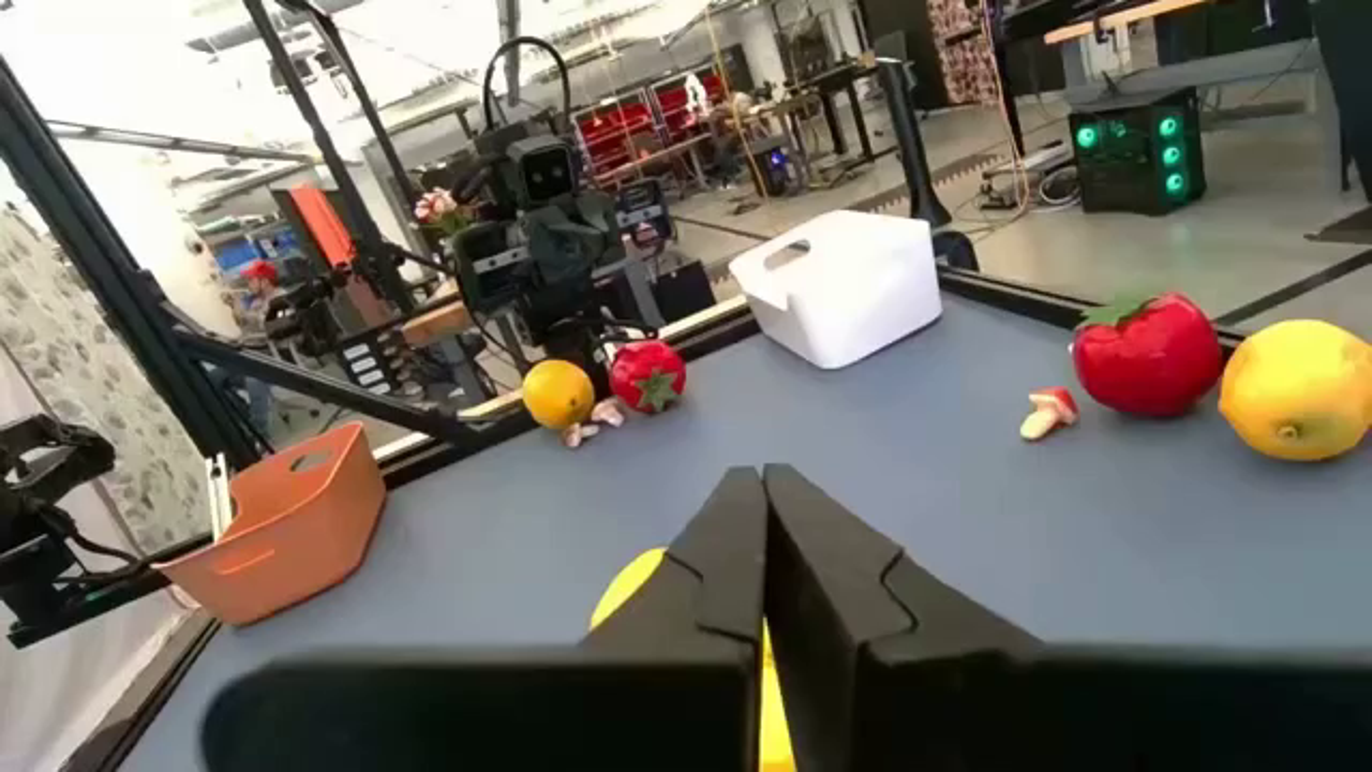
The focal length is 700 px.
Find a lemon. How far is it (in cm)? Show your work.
Location: (1298, 372)
Endpoints: (1295, 320), (1295, 459)
Span in the image = 459 - 320 = 139 px
Real span ~ 6.3 cm
Depth = focal length * real span / span in the image = 700 * 6.3 / 139 = 31.7 cm
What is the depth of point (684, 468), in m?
0.539
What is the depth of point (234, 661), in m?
0.517
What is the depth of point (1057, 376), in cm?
46.1
